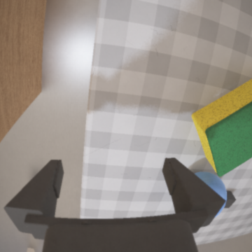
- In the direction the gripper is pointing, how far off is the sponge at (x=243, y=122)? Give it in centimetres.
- It's 2.6cm.
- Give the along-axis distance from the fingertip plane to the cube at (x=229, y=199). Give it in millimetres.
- Approximately 37mm.
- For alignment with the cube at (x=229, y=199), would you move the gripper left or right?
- Right, I think.
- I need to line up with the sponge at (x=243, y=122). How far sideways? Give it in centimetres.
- Just about 13.0cm to the right.
